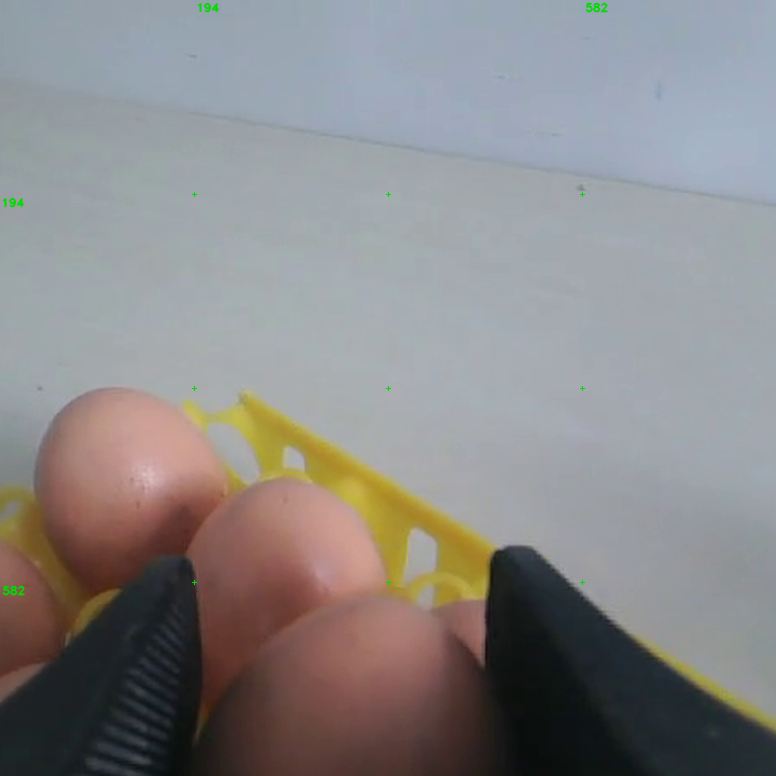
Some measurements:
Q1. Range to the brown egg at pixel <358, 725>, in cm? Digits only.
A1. 9.3

